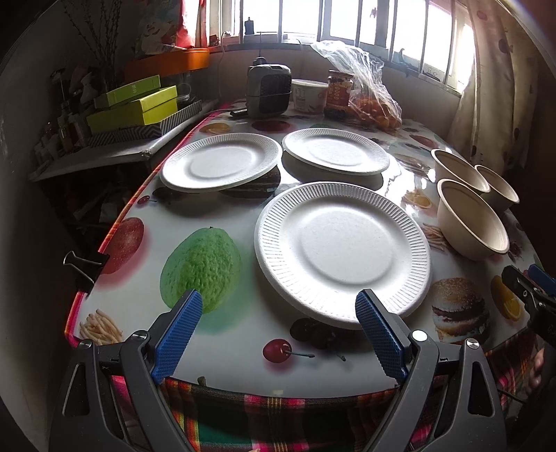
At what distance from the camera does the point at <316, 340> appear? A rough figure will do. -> around 14 cm
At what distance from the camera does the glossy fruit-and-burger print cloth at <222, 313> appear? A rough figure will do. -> around 15 cm
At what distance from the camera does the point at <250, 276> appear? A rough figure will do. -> around 17 cm
